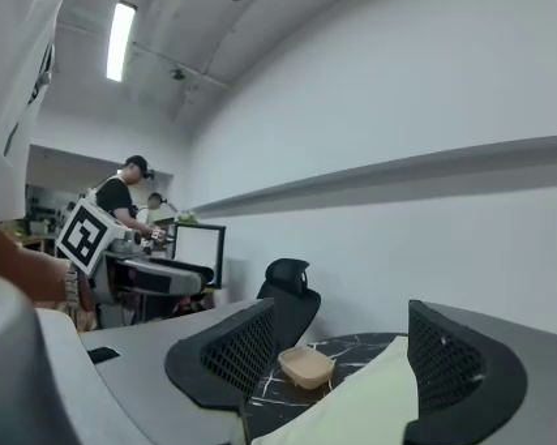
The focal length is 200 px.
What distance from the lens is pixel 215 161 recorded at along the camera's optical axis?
2413 mm

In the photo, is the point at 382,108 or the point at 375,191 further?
the point at 375,191

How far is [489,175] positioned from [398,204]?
0.43m

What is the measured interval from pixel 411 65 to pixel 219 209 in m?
2.39

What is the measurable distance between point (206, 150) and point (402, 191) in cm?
273.0

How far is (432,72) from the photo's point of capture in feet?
1.78

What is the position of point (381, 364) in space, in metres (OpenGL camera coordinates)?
(0.304, -0.478, -0.513)

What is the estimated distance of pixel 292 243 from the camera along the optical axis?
1402 mm

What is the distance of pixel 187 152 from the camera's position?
145.10 inches

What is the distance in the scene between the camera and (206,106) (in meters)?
2.98

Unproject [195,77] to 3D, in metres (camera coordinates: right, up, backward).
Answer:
(-1.250, 1.909, -2.330)

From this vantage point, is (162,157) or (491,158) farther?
(162,157)

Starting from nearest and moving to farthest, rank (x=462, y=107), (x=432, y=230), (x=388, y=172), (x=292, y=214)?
(x=462, y=107), (x=432, y=230), (x=388, y=172), (x=292, y=214)

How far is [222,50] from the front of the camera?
1.82 meters

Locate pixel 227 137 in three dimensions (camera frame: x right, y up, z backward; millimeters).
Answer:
(-616, 955, -2201)

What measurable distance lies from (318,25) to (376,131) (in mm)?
1313

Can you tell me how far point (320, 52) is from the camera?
1.13m

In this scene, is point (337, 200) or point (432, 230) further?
point (337, 200)

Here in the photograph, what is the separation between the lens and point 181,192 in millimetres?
3691

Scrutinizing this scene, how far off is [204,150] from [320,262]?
2559 mm

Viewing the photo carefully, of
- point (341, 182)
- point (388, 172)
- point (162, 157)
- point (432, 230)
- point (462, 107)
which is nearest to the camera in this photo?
point (462, 107)

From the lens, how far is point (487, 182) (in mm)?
483

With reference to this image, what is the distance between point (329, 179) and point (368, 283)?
0.62 metres
